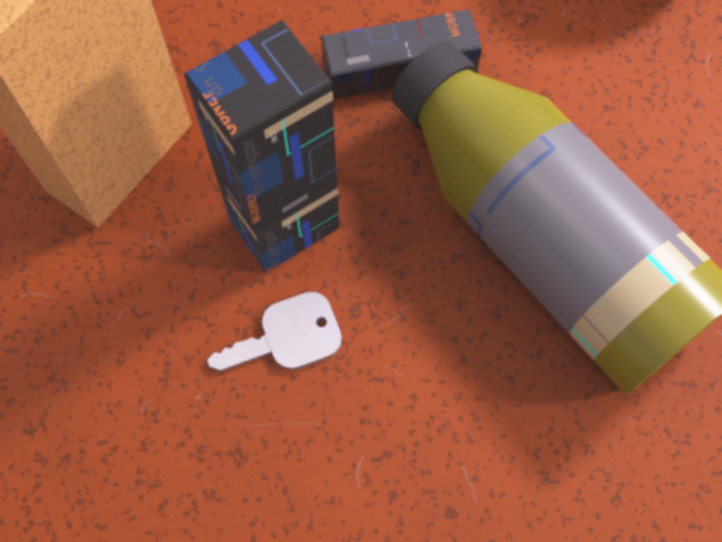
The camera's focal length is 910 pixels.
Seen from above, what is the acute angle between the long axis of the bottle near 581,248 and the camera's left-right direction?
about 52°
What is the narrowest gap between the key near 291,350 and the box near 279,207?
about 13mm
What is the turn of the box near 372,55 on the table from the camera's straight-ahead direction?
about 78°
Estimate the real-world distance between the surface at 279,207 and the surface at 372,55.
about 85mm
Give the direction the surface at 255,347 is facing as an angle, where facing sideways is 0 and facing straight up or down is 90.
about 90°
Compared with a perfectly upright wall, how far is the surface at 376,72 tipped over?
about 1°
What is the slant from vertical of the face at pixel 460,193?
about 14°
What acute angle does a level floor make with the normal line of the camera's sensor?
about 68°
